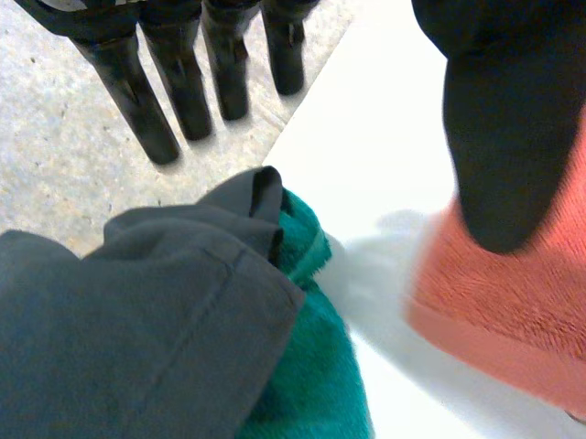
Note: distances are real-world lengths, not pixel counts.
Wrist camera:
The estimated distance from the point at (110,360) to the point at (294,345) is 10.2 cm.
Seen from the camera, the point at (294,345) lies at a depth of 19.4 cm.
The point at (110,360) lies at roughly 11.3 cm from the camera.
Seen from the camera, the point at (48,348) lies at a depth of 11.1 cm.
The point at (225,361) lies at a distance from the point at (48,348) of about 5.5 cm.
From the lens, the point at (309,356) is about 19.1 cm away.
Measured from the camera, the closer of the point at (412,114) and the point at (225,361) is the point at (225,361).
The z-distance from the camera to the point at (218,398) is 12.1 cm.
